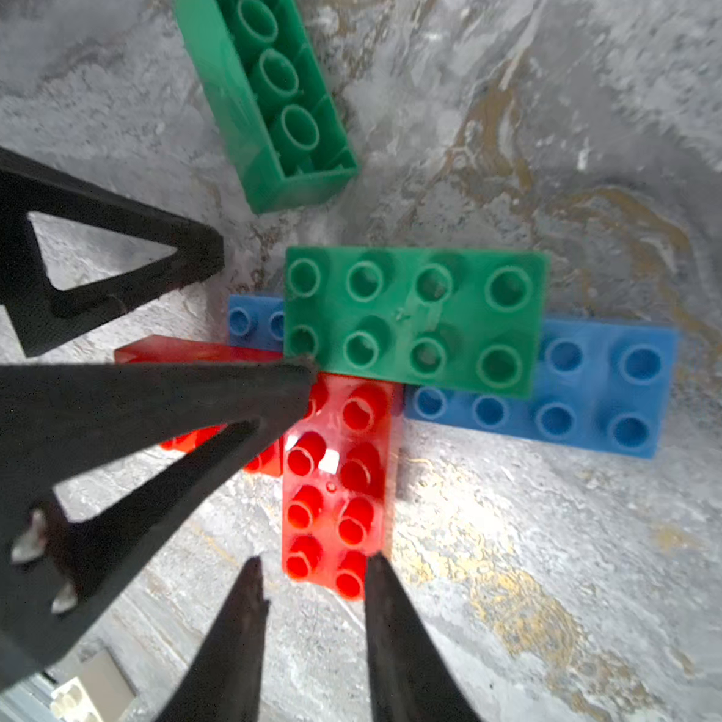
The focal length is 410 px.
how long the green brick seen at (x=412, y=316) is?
I'd put the green brick seen at (x=412, y=316) at 2.5 in.
